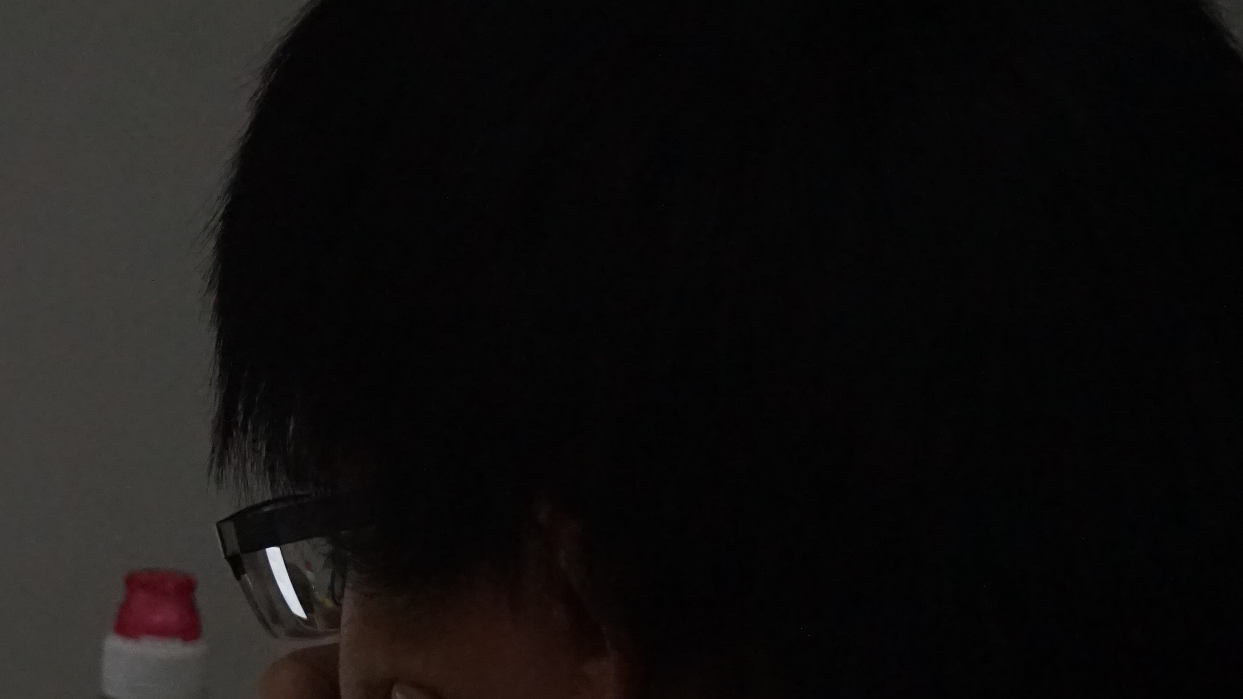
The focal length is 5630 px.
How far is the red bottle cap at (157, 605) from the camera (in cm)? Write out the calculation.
Endpoints: (111, 627), (202, 627)
Actual size ≈ 2.8 cm
Size in pixels = 202 - 111 = 91 px
Depth = focal length · actual size / size in pixels = 5630 · 2.8 / 91 = 173.2 cm
